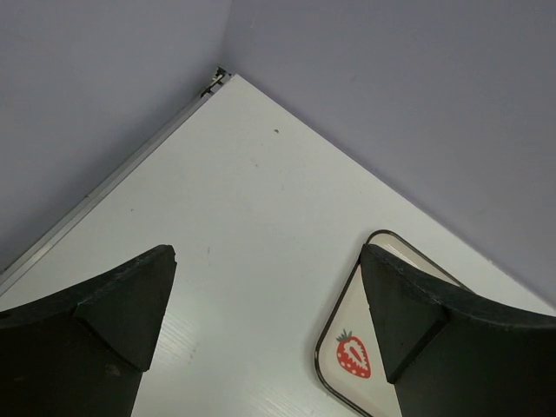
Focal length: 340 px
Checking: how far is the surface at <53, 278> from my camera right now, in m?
0.385
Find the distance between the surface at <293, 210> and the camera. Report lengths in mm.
526
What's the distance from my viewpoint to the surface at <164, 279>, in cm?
13.7
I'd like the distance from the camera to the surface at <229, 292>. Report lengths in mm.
445
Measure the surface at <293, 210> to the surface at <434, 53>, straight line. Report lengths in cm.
28.1
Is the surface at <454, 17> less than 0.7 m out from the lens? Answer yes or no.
Yes
